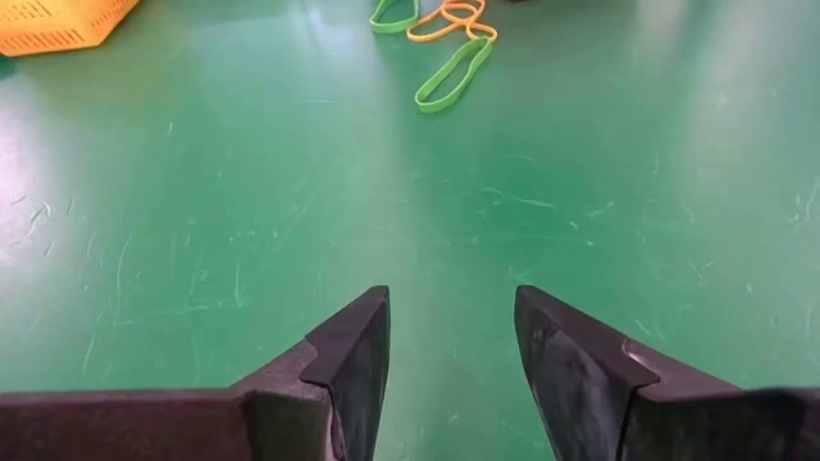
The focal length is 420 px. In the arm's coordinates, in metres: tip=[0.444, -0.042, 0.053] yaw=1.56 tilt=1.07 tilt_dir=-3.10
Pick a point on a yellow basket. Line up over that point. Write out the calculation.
Yellow basket: at (46, 26)
Going straight down, the gripper lands at: (458, 384)
Offset right in the picture ≈ -0.317 m
Offset up in the picture ≈ 0.297 m
Picture right, in the arm's axes = (cos(yaw), sin(yaw)) = (cos(1.56), sin(1.56)) = (0.011, 1.000)
Picture up, in the arm's axes = (-sin(yaw), cos(yaw)) = (-1.000, 0.011)
Move = offset right × picture right + offset up × picture up = -0.317 × (0.011, 1.000) + 0.297 × (-1.000, 0.011) = (-0.300, -0.314) m
New position = tip + move = (0.444, -0.042) + (-0.300, -0.314) = (0.144, -0.356) m
Length of the move = √((-0.300)² + (-0.314)²) = 0.434 m
Lined up to begin with (within 0.02 m)? 0.434 ≥ 0.02, so no
